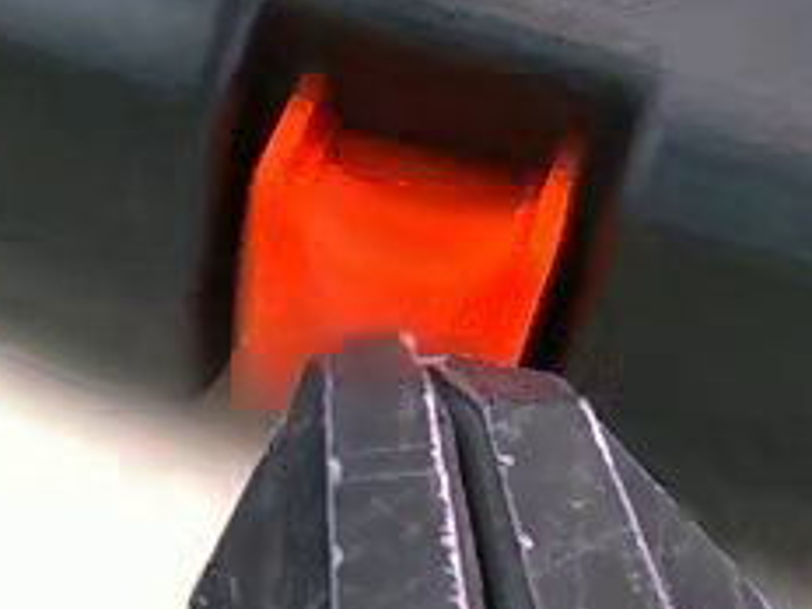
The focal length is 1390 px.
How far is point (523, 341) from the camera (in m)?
0.117
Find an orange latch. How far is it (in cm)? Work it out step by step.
Pixel: (369, 239)
Edge pixels: (247, 230), (538, 307)
Size in pixels = √((538 - 247)² + (307 - 230)²) = 301 px
True size ≈ 2.6 cm
Depth = focal length × true size / size in pixels = 1390 × 2.6 / 301 = 12.0 cm
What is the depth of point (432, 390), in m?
0.088
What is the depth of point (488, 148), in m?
0.116
